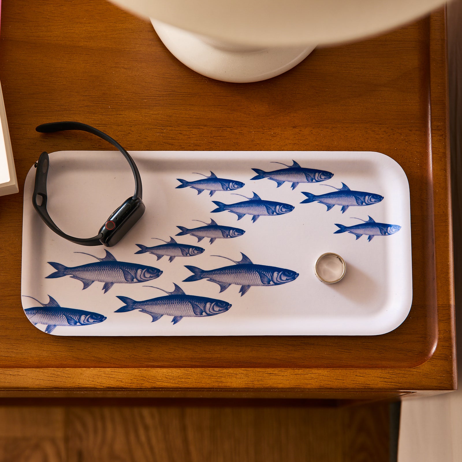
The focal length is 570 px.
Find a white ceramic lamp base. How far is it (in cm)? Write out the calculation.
Location: (228, 56)
Edge pixels: (165, 45), (302, 60)
Span in the image = sqrt((302 - 165)^2 + (60 - 45)^2) = 138 px
True span: about 10.4 cm
Depth = focal length * true span / span in the image = 570 * 10.4 / 138 = 43.0 cm
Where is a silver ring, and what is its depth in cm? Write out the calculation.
Location: (325, 278)
Edge pixels: (320, 280), (340, 256)
Span in the image = sqrt((340 - 320)^2 + (280 - 256)^2) = 31 px
True span: about 2.4 cm
Depth = focal length * true span / span in the image = 570 * 2.4 / 31 = 44.1 cm
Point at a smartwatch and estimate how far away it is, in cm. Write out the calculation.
Location: (115, 218)
Edge pixels: (35, 128), (125, 234)
Span in the image = sqrt((125 - 35)^2 + (234 - 128)^2) = 139 px
True span: about 10.3 cm
Depth = focal length * true span / span in the image = 570 * 10.3 / 139 = 42.2 cm
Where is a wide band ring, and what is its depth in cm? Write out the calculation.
Location: (330, 269)
Edge pixels: (317, 277), (343, 258)
Span in the image = sqrt((343 - 317)^2 + (277 - 258)^2) = 32 px
True span: about 2.4 cm
Depth = focal length * true span / span in the image = 570 * 2.4 / 32 = 42.8 cm
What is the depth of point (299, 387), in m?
0.42
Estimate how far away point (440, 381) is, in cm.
42.0
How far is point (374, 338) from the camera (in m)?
0.43
